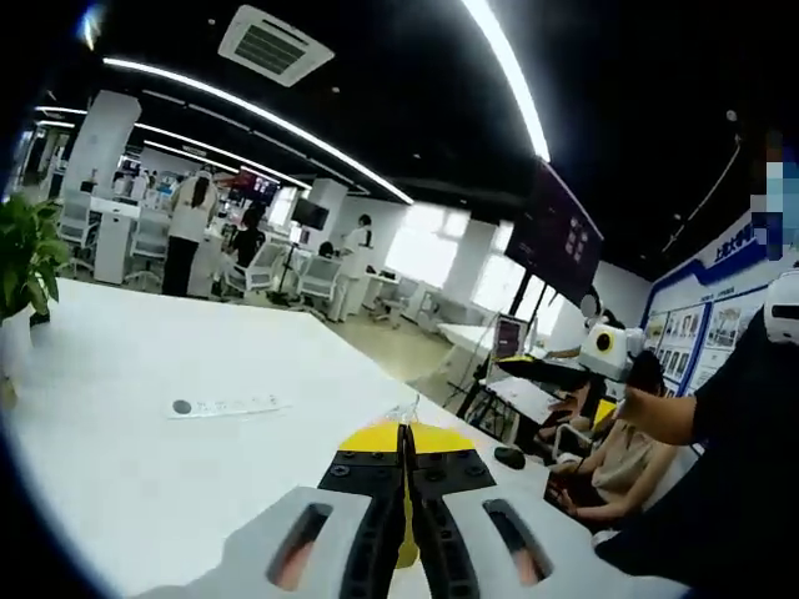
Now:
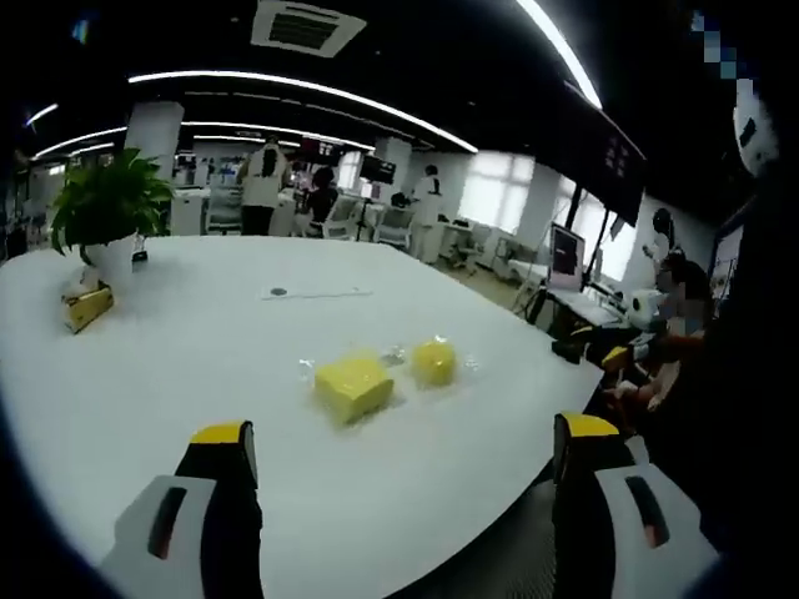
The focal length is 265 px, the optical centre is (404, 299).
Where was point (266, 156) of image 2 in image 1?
[198, 184]
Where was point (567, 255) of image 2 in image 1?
[510, 345]
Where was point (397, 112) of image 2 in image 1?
[340, 155]
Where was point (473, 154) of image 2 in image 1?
[408, 205]
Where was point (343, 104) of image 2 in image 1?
[290, 137]
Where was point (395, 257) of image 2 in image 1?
[322, 339]
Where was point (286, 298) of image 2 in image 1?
[190, 420]
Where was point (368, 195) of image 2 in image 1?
[297, 239]
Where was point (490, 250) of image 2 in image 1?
[415, 303]
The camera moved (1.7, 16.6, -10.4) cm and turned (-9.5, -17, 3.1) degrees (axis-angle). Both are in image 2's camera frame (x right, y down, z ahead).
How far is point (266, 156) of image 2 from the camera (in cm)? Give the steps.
Match in image 1: (198, 184)
Lens distortion: too large to triangulate
Depth ≈ 211.5 cm
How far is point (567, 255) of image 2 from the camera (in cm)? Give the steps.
Match in image 1: (510, 345)
Lens distortion: too large to triangulate
Depth ≈ 88.6 cm
